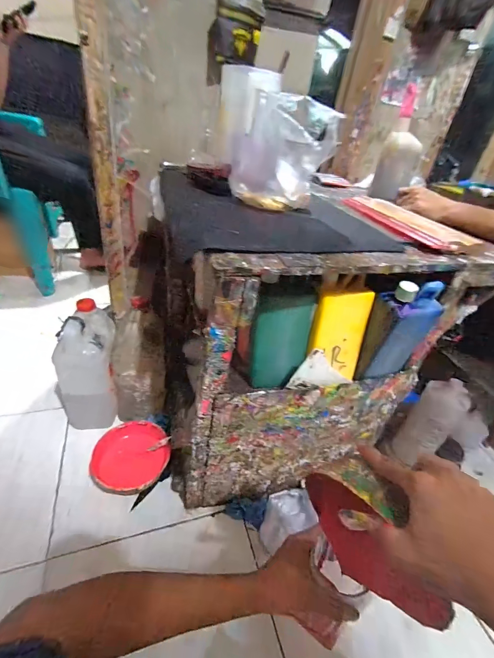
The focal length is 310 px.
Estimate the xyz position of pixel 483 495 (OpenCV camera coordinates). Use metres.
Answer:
(0.192, 0.135, 0.254)

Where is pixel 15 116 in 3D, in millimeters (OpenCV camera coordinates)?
(-968, -888, 1313)

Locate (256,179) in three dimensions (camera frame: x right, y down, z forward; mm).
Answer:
(19, -292, 614)

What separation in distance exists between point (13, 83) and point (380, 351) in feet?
5.682

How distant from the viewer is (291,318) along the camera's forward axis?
0.526 metres

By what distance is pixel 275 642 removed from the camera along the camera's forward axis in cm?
55.2

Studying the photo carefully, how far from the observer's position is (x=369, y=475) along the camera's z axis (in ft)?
1.063

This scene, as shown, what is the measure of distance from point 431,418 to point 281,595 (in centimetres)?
48.3

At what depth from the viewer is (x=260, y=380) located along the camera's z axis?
55.0 centimetres

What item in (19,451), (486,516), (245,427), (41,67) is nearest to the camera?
(486,516)

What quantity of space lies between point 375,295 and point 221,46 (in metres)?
0.719

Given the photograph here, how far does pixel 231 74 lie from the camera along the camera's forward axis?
2.041 ft

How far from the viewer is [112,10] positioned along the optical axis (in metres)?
0.671

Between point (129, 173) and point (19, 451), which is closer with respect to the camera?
point (19, 451)

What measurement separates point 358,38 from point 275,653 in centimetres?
146.9

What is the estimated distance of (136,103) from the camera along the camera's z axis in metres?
0.787

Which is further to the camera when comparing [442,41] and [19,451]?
[442,41]

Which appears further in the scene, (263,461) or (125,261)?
(125,261)

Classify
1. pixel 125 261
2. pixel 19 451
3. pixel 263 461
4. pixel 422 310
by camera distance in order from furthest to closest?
pixel 125 261, pixel 19 451, pixel 263 461, pixel 422 310

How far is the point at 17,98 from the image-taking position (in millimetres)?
1301

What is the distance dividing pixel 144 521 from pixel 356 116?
1.295m

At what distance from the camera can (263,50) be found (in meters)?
0.805

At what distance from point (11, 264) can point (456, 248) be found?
177.0cm
